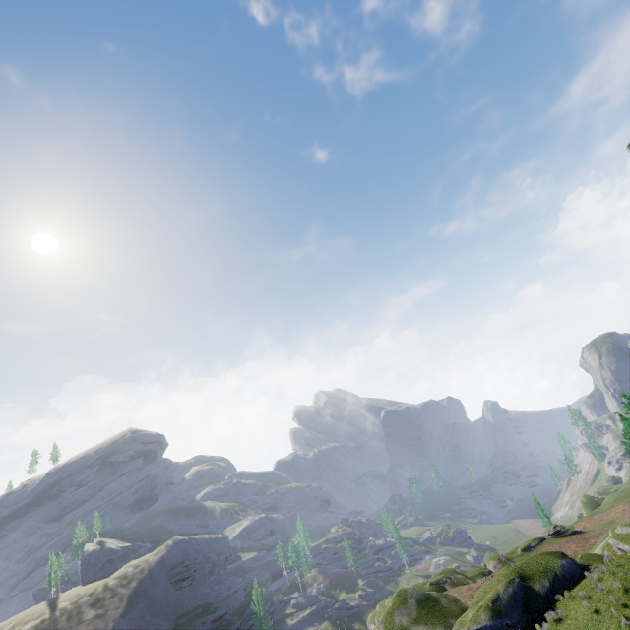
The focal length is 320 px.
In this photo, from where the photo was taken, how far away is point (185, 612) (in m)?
79.4

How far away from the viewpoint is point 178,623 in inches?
3036

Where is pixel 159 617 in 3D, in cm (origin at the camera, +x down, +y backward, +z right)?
(7375, -7675, -3778)

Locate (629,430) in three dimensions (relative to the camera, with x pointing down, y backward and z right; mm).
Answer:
(17120, -46625, 46552)

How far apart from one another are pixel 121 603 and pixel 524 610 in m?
90.7

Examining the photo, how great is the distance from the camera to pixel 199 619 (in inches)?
3000

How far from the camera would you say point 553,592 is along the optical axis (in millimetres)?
27734

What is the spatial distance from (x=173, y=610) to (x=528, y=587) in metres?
90.5

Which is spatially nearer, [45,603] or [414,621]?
[414,621]

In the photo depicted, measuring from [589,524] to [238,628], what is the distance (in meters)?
84.4

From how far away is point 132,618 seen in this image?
73.3 meters

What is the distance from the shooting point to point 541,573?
95.0ft

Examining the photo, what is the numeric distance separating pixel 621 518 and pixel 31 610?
128 m

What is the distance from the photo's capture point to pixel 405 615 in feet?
104

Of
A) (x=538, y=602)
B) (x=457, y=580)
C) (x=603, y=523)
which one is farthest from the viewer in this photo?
(x=603, y=523)

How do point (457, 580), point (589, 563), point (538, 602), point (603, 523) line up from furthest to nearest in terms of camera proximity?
point (603, 523)
point (457, 580)
point (589, 563)
point (538, 602)

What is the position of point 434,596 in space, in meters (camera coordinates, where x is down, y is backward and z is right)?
(29.78, -33.38, 12.67)

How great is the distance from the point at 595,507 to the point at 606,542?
5828cm

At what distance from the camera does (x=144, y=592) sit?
79.5 m

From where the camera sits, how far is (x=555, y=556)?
29.7m

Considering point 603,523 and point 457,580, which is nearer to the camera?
point 457,580

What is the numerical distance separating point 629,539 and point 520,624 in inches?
475

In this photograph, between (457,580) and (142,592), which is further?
(142,592)
